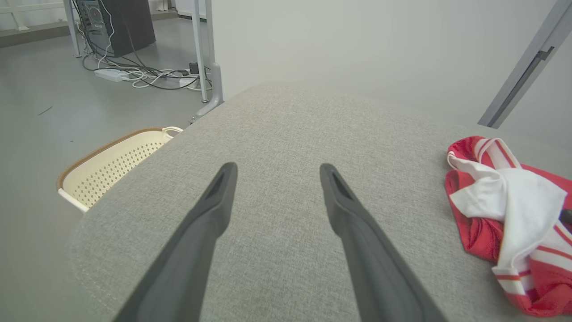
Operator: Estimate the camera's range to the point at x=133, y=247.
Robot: ~18.4 centimeters.
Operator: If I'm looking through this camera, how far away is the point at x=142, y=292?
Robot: ~5.4 centimeters.
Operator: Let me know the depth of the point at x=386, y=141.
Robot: ~31.2 centimeters.
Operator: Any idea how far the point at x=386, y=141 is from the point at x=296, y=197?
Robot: ~17.0 centimeters.
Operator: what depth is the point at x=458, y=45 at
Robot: ~58.9 centimeters.
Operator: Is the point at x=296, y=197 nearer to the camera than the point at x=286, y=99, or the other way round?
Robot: The point at x=296, y=197.
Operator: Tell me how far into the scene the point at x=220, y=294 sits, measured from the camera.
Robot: ~16.1 centimeters.
